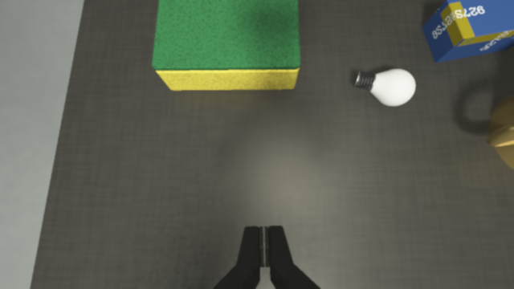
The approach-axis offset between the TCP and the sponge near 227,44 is 10.1 cm.
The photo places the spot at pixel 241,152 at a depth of 22.1 cm.
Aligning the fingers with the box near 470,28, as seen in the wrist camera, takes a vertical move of 10.8 cm up.
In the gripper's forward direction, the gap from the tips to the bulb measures 9.9 cm.
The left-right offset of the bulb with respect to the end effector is 9.7 cm right.
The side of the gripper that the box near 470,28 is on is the right.
